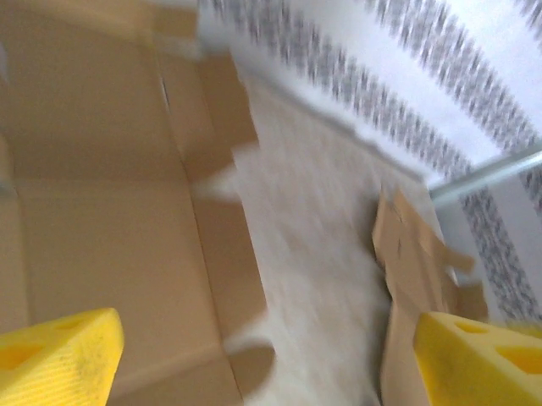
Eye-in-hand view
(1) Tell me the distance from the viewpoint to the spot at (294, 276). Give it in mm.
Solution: roughly 394 mm
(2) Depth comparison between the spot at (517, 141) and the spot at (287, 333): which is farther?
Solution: the spot at (517, 141)
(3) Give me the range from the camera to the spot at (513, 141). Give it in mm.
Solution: roughly 714 mm
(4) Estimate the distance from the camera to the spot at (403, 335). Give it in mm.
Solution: roughly 494 mm
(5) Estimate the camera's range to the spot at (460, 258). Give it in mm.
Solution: roughly 684 mm
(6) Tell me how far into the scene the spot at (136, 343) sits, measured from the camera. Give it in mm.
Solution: roughly 254 mm
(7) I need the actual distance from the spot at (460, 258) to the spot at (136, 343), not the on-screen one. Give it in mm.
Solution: roughly 661 mm
